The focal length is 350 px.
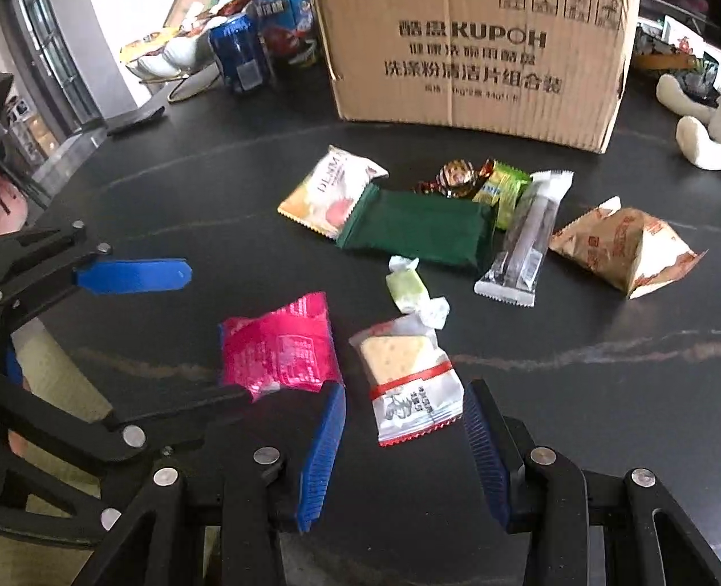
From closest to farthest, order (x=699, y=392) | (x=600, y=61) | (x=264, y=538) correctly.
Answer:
(x=264, y=538)
(x=699, y=392)
(x=600, y=61)

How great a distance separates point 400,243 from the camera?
0.657 ft

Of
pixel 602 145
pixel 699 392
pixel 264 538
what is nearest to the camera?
pixel 264 538

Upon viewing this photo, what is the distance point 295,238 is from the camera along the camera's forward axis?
0.230 m

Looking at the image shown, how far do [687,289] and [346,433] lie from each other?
8.73 inches

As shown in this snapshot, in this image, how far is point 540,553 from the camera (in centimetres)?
4.4

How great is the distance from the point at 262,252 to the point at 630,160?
11.86 inches

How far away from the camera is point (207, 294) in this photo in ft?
0.727

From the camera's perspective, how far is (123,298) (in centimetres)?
24.2

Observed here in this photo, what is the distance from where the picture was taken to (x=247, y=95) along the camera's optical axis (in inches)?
15.71

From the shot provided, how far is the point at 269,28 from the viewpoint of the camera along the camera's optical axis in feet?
1.188

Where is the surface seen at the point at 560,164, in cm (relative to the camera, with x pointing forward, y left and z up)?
(22.2, -14.9, 9.9)

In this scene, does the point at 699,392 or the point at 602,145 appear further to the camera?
the point at 602,145

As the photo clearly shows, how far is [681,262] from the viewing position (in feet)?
0.417

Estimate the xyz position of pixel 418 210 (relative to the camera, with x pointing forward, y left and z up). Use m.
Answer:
(0.208, -0.035, 0.050)

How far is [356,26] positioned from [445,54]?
0.231 ft

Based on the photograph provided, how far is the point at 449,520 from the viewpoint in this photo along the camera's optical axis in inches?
4.94

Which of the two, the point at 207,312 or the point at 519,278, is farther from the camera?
the point at 207,312

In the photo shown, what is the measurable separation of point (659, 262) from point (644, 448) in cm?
9.4

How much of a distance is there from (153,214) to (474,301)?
11.81 inches

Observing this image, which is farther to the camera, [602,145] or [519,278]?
[602,145]

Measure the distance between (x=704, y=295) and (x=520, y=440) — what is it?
0.622ft

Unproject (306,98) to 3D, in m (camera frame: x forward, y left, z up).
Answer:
(0.350, 0.067, 0.217)
